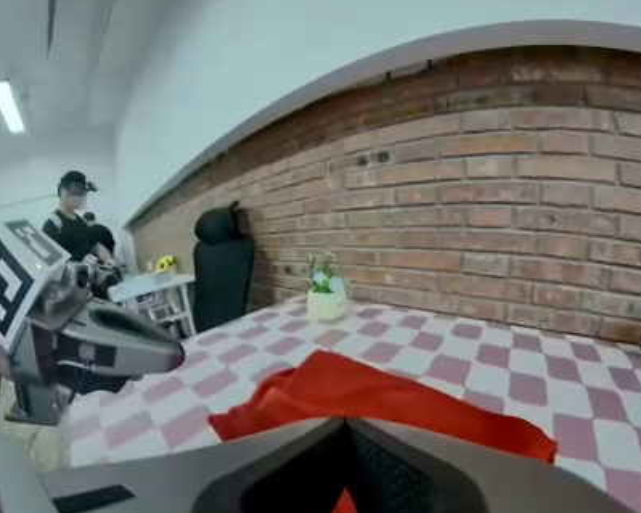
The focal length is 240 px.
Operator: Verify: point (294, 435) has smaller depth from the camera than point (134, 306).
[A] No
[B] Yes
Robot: [B] Yes
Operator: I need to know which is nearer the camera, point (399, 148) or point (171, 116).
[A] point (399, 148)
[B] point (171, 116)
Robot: [A] point (399, 148)
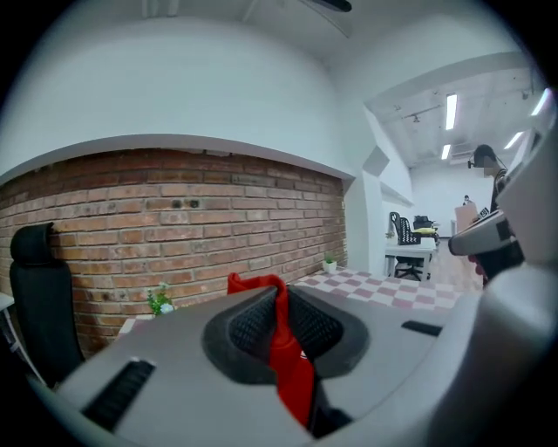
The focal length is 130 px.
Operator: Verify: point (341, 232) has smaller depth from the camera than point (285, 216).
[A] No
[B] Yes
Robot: [A] No
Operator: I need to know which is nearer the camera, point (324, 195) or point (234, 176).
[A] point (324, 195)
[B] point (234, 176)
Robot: [B] point (234, 176)
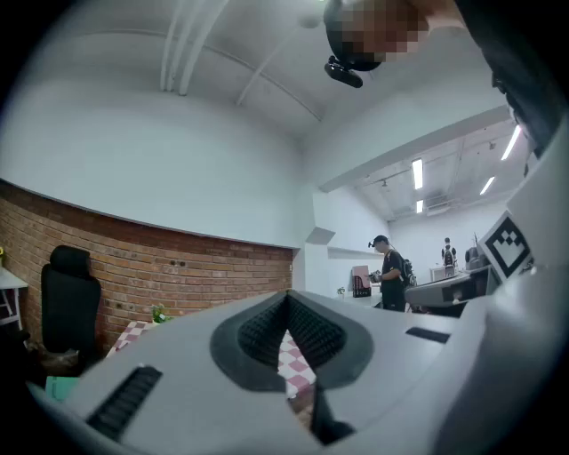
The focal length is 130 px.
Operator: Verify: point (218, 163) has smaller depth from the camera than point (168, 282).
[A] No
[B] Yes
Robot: [A] No
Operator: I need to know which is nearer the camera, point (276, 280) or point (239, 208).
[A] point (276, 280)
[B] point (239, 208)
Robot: [B] point (239, 208)
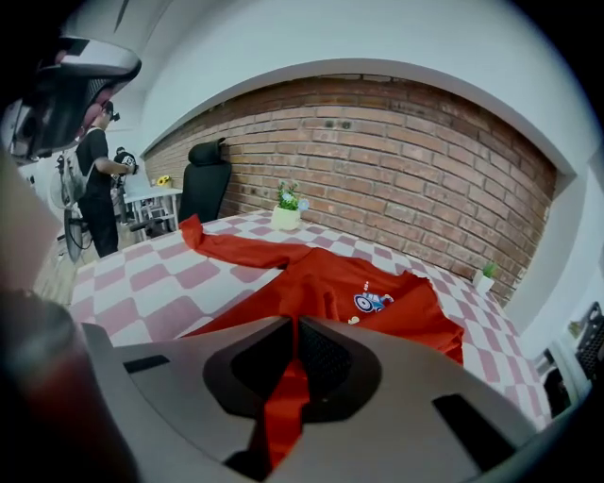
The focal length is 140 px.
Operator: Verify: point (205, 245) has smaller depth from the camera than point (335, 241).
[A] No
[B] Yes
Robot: [B] Yes
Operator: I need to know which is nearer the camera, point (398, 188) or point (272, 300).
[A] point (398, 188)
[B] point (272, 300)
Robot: [B] point (272, 300)
